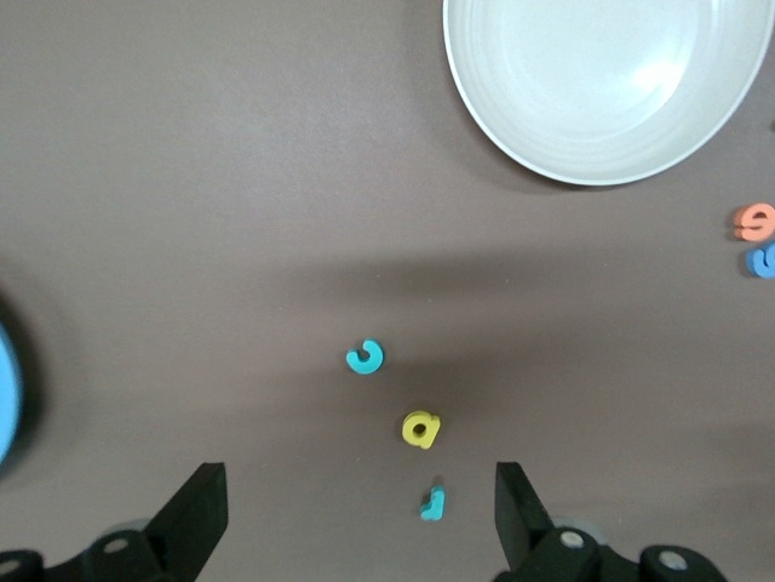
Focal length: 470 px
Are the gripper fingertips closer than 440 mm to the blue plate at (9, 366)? Yes.
